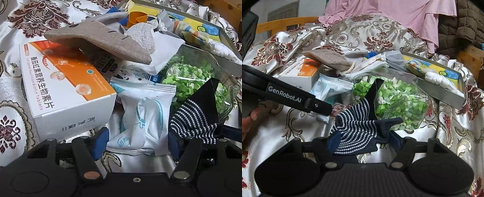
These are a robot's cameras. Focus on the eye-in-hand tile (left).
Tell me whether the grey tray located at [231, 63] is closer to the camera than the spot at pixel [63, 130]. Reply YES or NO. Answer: NO
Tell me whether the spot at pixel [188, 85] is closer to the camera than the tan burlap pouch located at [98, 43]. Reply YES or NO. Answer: NO
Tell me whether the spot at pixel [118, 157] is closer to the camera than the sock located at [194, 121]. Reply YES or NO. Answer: YES
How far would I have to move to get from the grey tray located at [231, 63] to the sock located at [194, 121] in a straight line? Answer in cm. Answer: 20.5 centimeters
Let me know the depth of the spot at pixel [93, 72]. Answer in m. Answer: 0.151 meters
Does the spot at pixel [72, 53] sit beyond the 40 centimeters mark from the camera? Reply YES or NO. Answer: NO
